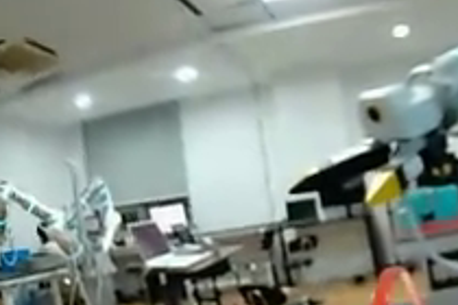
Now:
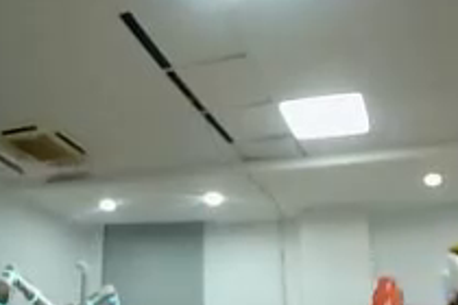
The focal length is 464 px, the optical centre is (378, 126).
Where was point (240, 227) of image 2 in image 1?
[215, 99]
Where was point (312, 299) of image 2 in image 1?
[292, 161]
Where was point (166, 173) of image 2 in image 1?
[138, 56]
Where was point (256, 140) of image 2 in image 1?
[224, 9]
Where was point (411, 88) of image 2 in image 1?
out of view
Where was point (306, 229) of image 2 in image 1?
[279, 93]
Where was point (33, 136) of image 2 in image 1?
[3, 49]
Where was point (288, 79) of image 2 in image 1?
out of view
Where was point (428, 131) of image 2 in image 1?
out of view
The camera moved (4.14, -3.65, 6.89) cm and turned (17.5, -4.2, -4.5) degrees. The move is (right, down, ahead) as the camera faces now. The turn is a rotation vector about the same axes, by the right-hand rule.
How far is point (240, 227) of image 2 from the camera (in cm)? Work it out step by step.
Same point in image 1: (215, 99)
Lens distortion: too large to triangulate
Depth ≈ 520.4 cm
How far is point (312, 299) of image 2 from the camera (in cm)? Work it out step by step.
Same point in image 1: (292, 161)
Lens distortion: too large to triangulate
Depth ≈ 485.4 cm
